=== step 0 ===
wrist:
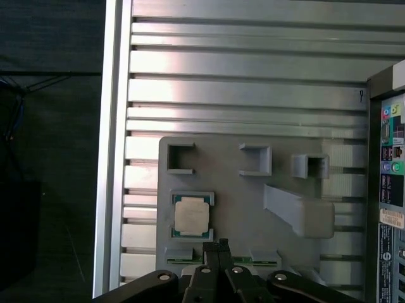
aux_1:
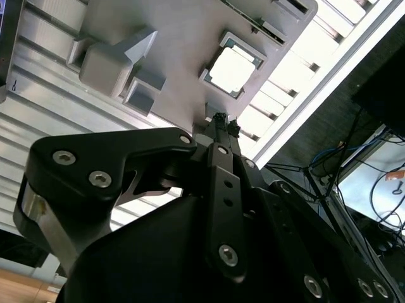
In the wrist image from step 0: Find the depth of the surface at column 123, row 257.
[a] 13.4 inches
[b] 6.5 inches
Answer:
[a] 13.4 inches
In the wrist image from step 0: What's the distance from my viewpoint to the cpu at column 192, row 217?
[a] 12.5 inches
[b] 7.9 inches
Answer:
[a] 12.5 inches
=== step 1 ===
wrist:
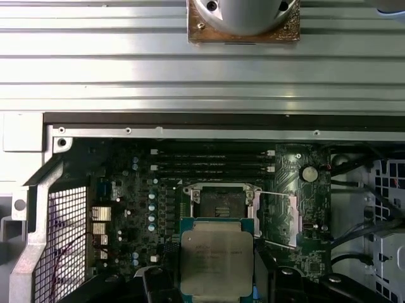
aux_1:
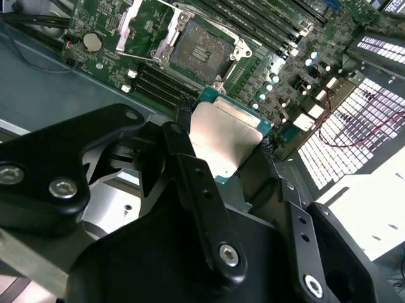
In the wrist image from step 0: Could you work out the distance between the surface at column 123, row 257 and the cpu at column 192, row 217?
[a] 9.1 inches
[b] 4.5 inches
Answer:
[b] 4.5 inches
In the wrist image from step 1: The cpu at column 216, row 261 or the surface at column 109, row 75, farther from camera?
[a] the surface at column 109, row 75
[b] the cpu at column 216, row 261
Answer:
[a] the surface at column 109, row 75
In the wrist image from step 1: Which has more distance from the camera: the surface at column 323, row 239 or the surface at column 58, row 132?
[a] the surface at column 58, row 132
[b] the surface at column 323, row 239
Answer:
[b] the surface at column 323, row 239
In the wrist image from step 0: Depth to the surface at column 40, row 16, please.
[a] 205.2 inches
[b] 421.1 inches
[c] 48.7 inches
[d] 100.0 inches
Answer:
[c] 48.7 inches
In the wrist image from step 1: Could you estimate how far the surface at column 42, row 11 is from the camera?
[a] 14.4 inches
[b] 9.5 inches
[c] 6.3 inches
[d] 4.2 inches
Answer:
[a] 14.4 inches
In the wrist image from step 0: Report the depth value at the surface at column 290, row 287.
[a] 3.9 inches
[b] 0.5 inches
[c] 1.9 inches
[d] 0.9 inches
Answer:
[a] 3.9 inches
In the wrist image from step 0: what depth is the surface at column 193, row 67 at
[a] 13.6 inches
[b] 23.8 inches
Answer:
[a] 13.6 inches
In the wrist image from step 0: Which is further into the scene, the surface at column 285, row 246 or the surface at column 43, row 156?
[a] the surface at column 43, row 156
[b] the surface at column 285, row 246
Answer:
[a] the surface at column 43, row 156
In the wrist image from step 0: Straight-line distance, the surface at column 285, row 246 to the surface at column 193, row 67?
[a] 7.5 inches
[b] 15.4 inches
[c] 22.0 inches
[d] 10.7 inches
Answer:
[d] 10.7 inches
